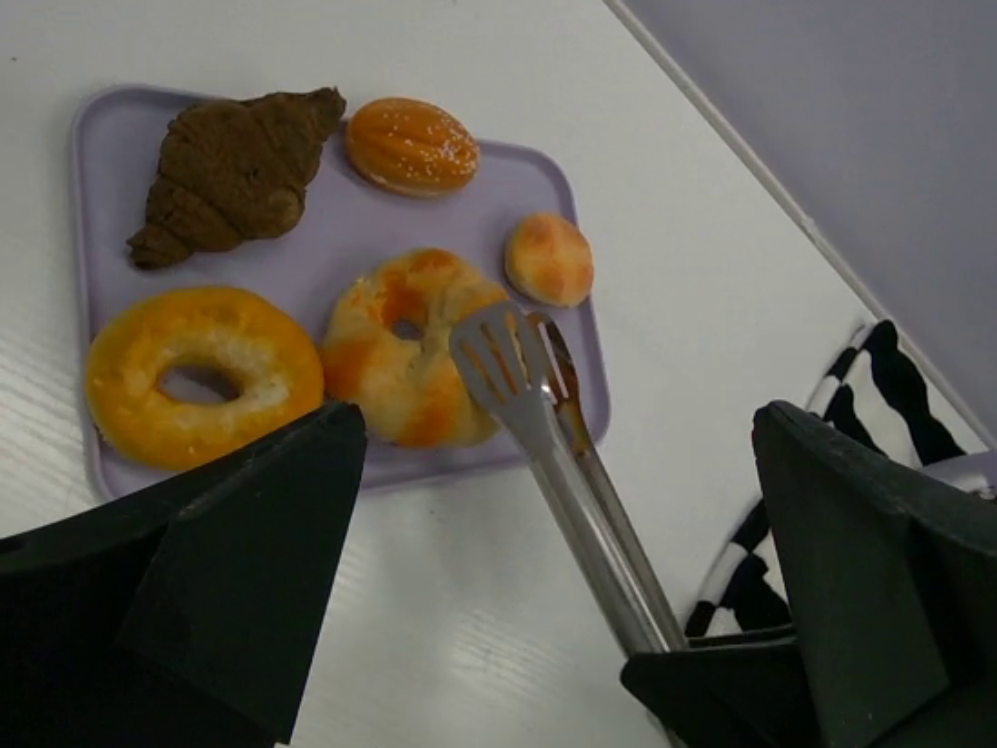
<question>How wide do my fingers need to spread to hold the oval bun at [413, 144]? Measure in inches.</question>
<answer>2.2 in</answer>
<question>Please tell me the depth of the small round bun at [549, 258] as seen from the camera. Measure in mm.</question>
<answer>462 mm</answer>
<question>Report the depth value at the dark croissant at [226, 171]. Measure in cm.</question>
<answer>33.3 cm</answer>
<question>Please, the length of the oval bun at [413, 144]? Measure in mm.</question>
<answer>78 mm</answer>
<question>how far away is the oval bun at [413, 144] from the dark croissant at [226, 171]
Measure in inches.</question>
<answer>4.1 in</answer>
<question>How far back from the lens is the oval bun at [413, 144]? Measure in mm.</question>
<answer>404 mm</answer>
